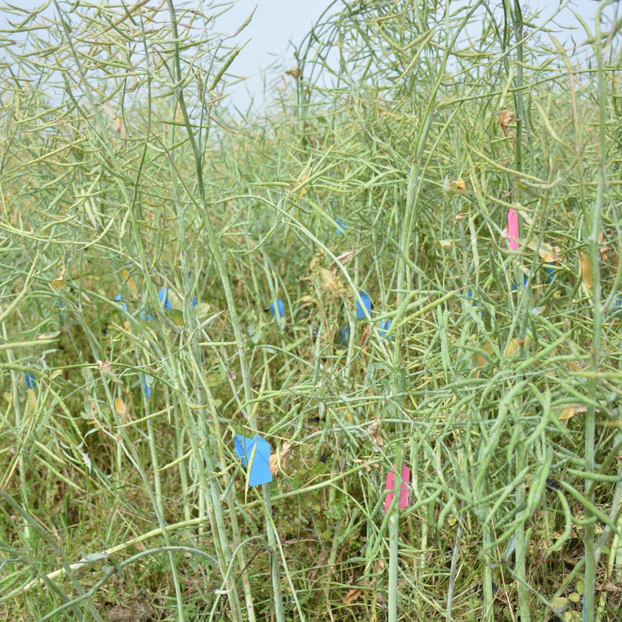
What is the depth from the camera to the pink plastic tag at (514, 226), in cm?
91.8
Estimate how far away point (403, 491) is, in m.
0.96
